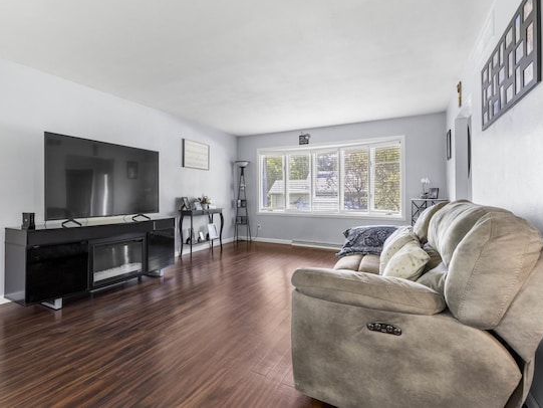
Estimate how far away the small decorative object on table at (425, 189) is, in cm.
530.3
